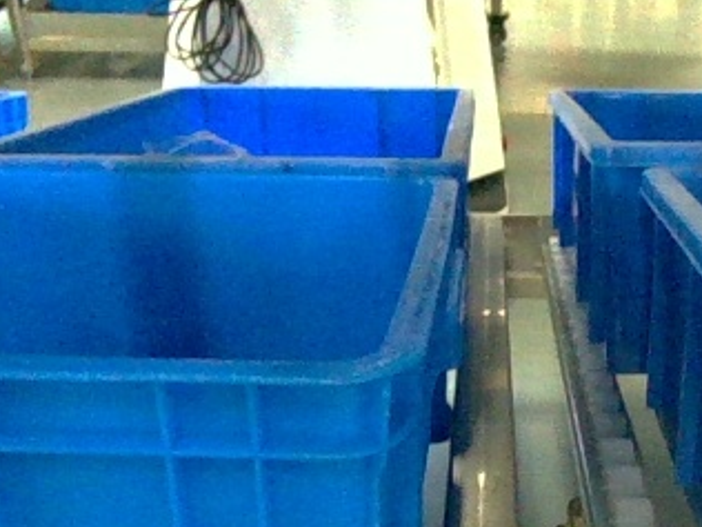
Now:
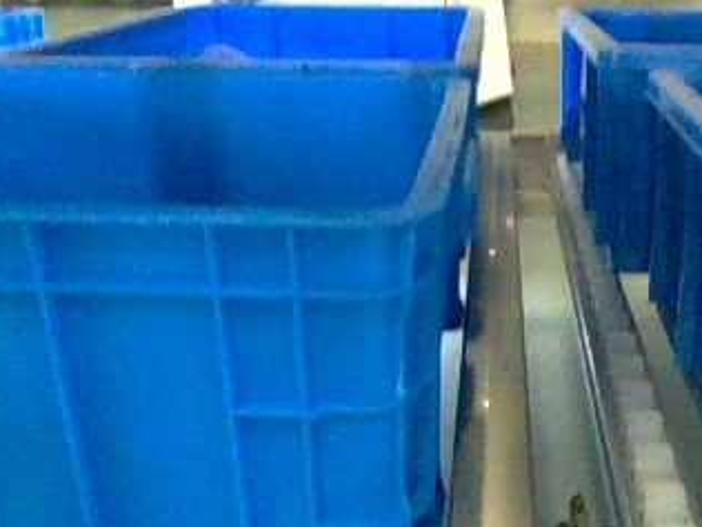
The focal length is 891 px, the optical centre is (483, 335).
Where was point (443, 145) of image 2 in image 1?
[426, 266]
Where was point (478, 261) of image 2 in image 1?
[467, 359]
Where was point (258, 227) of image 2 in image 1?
[215, 384]
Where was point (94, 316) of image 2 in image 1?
[32, 478]
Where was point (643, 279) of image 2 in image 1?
[640, 380]
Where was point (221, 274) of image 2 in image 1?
[174, 433]
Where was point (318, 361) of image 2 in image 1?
[283, 524]
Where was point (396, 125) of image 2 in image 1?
[381, 224]
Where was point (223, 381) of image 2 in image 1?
out of view
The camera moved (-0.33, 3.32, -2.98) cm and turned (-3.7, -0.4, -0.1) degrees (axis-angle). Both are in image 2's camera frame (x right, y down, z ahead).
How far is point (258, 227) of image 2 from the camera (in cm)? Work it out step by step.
Match in image 1: (215, 384)
Lens distortion: small
Corrected for the turn = (215, 384) rotated by (3.7, 0.4, 0.1) degrees = (222, 326)
Disparity in y = 326 - 227 = 99 px
Pixels from centre = 326 - 335 = -9 px
Depth = (focal length · move down - pixels from centre · move ahead) / disparity = (891 · 3.32 - (-9) · (-2.98)) / 99 = (2958.12 - 26.82) / 99 = 2931.3 / 99 = 29.6 cm
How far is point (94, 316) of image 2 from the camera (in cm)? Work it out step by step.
Match in image 1: (32, 478)
Lens distortion: small
Corrected for the turn = (32, 478) rotated by (3.7, 0.4, 0.1) degrees = (43, 418)
Disparity in y = 418 - 316 = 102 px
Pixels from centre = 418 - 335 = 83 px
Depth = (focal length · move down - pixels from centre · move ahead) / disparity = (891 · 3.32 - 83 · (-2.98)) / 102 = (2958.12 - (-247.34)) / 102 = 3205.46 / 102 = 31.4 cm
